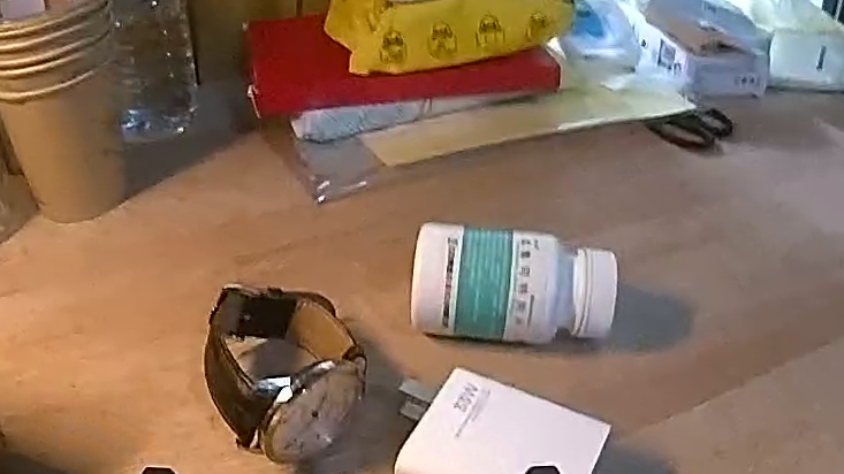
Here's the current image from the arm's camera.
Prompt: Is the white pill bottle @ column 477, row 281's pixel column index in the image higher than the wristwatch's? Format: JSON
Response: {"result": "yes"}

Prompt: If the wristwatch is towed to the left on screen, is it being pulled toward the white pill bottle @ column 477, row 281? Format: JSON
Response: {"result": "no"}

